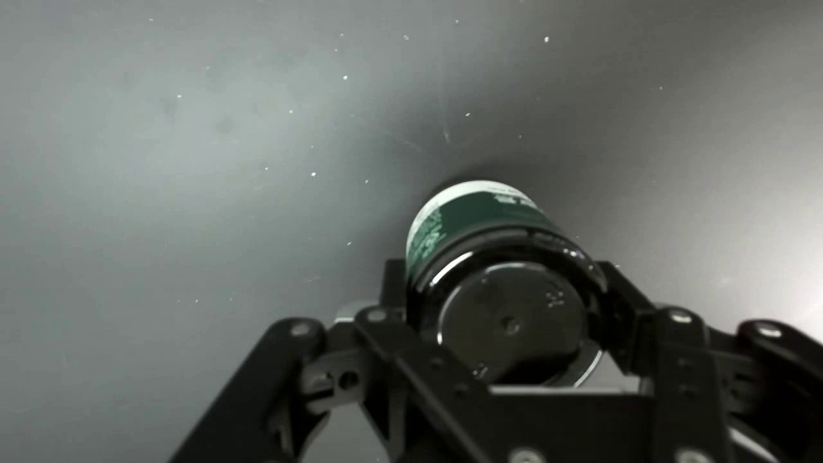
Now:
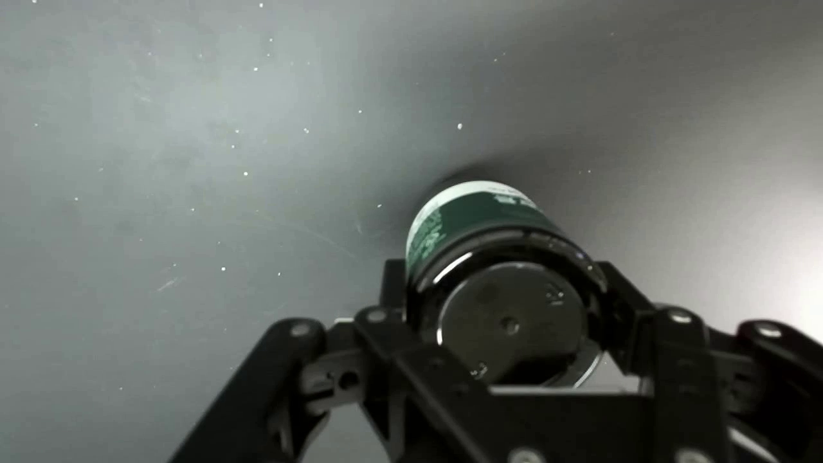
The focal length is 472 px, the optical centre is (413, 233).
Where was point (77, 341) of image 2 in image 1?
[159, 248]
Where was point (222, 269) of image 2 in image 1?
[313, 174]
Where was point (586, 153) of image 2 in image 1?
[658, 69]
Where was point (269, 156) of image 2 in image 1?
[368, 61]
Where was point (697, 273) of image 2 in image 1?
[755, 191]
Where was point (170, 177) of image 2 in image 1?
[272, 78]
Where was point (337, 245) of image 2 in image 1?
[424, 153]
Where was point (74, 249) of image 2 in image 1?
[170, 150]
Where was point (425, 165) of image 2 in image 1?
[512, 76]
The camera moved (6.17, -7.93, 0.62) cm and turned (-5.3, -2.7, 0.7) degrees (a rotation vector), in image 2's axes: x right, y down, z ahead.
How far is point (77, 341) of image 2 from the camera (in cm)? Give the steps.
In image 1: (159, 248)
Lens distortion: small
Corrected for the turn = (159, 248) rotated by (5.3, 2.7, -0.7) degrees = (187, 207)
Disparity in y = 207 - 341 = -134 px
Pixels from centre = 207 - 233 = -26 px
Depth = (focal length * move down - pixels from centre * move ahead) / disparity = (472 * (-7.93) - (-26) * 0.62) / (-134) = (-3742.96 - (-16.12)) / (-134) = -3726.84 / (-134) = 27.8 cm
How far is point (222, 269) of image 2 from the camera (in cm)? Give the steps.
In image 1: (313, 174)
Lens distortion: small
Corrected for the turn = (313, 174) rotated by (5.3, 2.7, -0.7) degrees = (334, 131)
Disparity in y = 131 - 269 = -138 px
Pixels from centre = 131 - 233 = -102 px
Depth = (focal length * move down - pixels from centre * move ahead) / disparity = (472 * (-7.93) - (-102) * 0.62) / (-138) = (-3742.96 - (-63.24)) / (-138) = -3679.72 / (-138) = 26.7 cm
